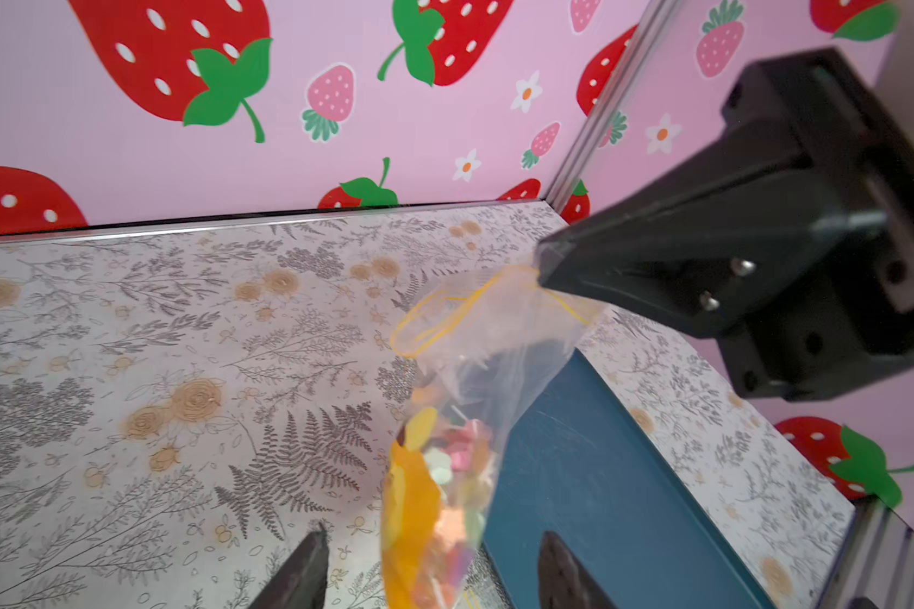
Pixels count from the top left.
**Would you say the dark blue tray located at (588, 483) is less than 10 cm from the gripper's fingertips?**
no

